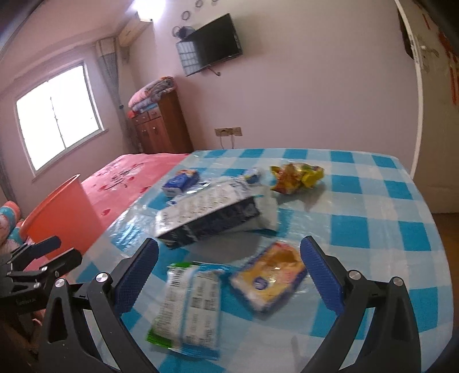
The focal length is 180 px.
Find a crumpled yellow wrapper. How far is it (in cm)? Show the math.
Position in the image: (297, 178)
Edge pixels: (296, 162), (298, 190)
Span in pixels = √((298 - 296)² + (190 - 162)²) = 28 px
True span ≈ 4.5 cm
Depth = focal length × true span / span in pixels = 180 × 4.5 / 28 = 28.9 cm
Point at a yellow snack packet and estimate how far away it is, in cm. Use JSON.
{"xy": [269, 281], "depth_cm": 15.6}
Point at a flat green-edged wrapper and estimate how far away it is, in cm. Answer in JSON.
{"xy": [190, 307], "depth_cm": 13.2}
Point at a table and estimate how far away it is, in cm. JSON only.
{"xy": [373, 207], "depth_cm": 20.7}
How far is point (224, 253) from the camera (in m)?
0.214
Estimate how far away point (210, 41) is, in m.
1.144
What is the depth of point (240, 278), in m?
0.167
